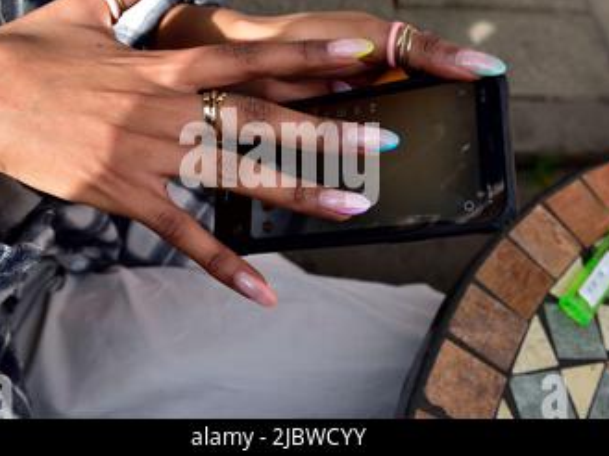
Edge to edge, the smartphone at pixel (408, 177) spans 72 mm.
Measured from the camera, the stacked ring at pixel (213, 110) is 497 mm away.
By real-world size, the winner out of the stacked ring at pixel (213, 110) and the phone case at pixel (385, 230) is the phone case.
In terms of distance to the camera, between the phone case at pixel (385, 230) and the green plastic lighter at pixel (598, 277) the larger belongs to the green plastic lighter.
The estimated width of the phone case at pixel (385, 230) is 75 mm.
The longest visible dimension of the smartphone at pixel (408, 177) is 141 mm.
The smartphone at pixel (408, 177) appears at a camera distance of 534 mm.
